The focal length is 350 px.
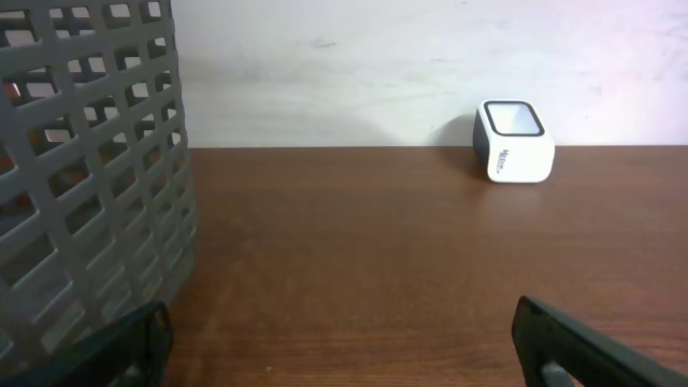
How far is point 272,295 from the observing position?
1.078ft

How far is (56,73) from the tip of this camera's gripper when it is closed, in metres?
0.173

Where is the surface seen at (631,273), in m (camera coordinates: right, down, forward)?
(0.287, 0.079, 0.346)

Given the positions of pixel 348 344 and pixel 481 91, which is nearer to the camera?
pixel 348 344

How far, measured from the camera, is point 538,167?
0.489m

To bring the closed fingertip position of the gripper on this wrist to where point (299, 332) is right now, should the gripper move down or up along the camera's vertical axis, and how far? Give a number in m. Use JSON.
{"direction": "down", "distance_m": 0.082}

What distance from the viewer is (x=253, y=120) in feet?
2.019

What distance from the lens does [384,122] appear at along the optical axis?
2.008 feet

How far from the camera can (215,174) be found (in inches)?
21.34

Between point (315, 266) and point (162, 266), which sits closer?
point (162, 266)

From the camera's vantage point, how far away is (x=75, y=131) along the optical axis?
6.90 inches

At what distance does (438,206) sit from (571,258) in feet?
0.518

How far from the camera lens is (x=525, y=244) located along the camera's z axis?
1.273 ft

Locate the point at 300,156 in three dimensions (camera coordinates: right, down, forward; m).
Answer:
(-0.076, -0.065, 0.598)

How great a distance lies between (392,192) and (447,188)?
8.0cm

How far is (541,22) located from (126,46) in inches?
22.24

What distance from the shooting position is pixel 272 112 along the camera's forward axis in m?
0.608

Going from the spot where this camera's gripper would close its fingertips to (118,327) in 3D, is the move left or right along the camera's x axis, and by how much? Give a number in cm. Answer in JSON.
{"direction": "left", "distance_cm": 4.8}

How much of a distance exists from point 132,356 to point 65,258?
13.6cm

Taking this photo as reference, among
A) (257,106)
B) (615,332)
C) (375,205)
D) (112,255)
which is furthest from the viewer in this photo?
(257,106)

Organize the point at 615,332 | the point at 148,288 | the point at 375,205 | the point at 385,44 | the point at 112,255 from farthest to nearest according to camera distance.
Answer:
the point at 385,44 → the point at 375,205 → the point at 615,332 → the point at 148,288 → the point at 112,255

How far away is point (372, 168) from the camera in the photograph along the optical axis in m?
0.558

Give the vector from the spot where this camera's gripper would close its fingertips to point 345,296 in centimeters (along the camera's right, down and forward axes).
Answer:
(0.1, 6.1, 23.1)

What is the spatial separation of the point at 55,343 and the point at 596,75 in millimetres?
733

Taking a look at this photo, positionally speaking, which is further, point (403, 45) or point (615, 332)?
point (403, 45)

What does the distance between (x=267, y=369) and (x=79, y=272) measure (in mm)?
146

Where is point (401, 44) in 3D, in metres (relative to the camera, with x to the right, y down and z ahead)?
(0.089, -0.237, 0.549)
